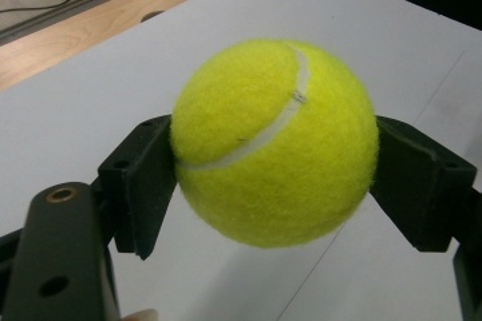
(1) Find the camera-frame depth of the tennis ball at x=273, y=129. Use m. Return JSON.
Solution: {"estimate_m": 0.077}
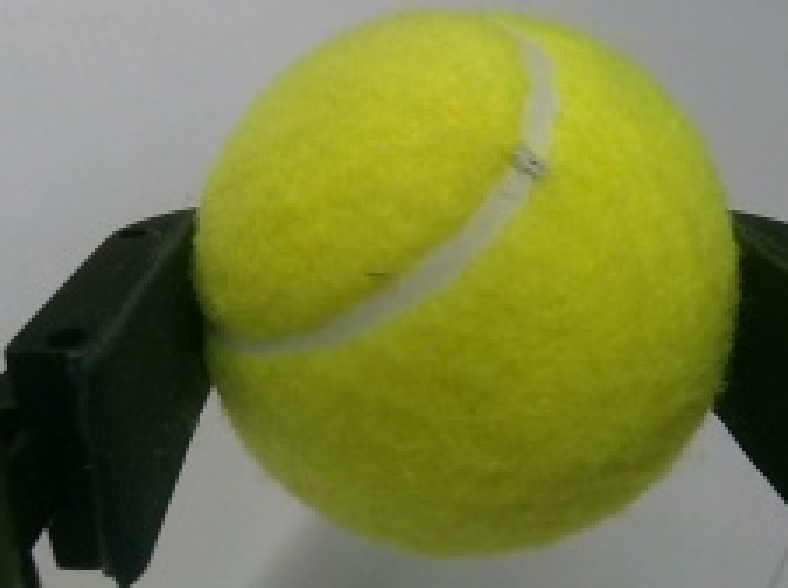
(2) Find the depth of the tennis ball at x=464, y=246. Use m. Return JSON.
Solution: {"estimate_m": 0.078}
